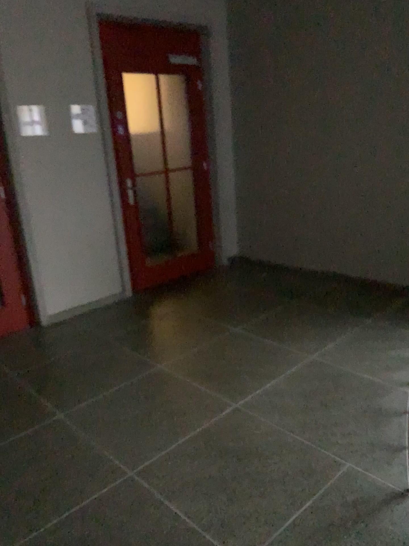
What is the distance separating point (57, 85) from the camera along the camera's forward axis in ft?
11.7

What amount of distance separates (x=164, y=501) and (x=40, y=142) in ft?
9.06

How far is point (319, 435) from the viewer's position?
2186 millimetres

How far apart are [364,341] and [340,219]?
56.6 inches

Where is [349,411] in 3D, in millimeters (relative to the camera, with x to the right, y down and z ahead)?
(748, 741, 2346)

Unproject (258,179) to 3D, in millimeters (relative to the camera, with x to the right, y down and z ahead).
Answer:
(569, -921, 4801)

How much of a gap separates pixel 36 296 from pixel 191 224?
1913 millimetres

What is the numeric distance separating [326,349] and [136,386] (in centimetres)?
125

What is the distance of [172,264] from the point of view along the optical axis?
471cm

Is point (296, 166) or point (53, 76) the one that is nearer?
point (53, 76)

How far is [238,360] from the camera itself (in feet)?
9.69

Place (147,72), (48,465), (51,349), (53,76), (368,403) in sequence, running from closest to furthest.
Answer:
(48,465) → (368,403) → (51,349) → (53,76) → (147,72)

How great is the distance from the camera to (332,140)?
4051 millimetres

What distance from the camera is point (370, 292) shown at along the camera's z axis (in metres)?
3.91

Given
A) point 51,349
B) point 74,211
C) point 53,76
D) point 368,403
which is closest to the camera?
point 368,403

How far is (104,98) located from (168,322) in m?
1.96

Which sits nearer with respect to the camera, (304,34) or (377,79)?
(377,79)

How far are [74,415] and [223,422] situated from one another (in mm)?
817

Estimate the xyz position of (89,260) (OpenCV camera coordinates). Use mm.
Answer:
(-1001, -60, 4012)

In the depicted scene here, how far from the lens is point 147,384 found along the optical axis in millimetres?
2742

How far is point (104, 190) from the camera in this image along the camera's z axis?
4.02 meters

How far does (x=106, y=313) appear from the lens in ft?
12.8
